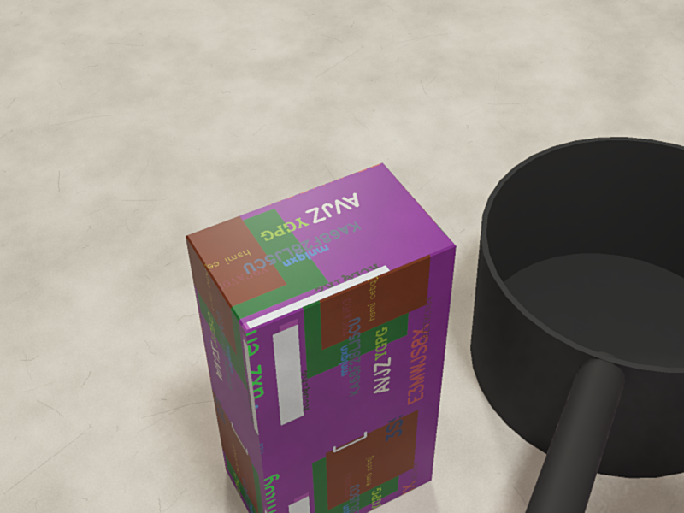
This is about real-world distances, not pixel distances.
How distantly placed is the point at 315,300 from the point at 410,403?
0.107 m

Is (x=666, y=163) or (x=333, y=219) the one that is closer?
(x=333, y=219)

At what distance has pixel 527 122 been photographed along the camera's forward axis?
0.734 metres

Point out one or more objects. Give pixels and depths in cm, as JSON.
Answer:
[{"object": "box", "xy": [327, 344], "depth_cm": 39.8}]

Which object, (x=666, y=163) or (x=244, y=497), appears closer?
(x=244, y=497)

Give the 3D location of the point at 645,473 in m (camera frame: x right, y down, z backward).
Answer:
(0.159, 0.114, -0.523)

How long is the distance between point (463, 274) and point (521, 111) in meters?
0.175

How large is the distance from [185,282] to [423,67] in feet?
0.920

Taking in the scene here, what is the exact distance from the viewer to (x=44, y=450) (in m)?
0.542

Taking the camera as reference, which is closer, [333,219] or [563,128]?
[333,219]

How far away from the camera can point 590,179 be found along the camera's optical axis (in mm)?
592

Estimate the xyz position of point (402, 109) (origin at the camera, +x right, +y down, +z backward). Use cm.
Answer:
(4.5, -11.0, -74.6)

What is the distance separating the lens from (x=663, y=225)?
60.5 centimetres

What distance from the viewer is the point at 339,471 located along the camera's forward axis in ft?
1.542

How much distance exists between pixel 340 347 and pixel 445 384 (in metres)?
0.180

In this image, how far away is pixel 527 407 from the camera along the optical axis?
523 mm

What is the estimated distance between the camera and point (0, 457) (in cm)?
53.9

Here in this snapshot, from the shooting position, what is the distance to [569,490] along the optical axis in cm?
39.8
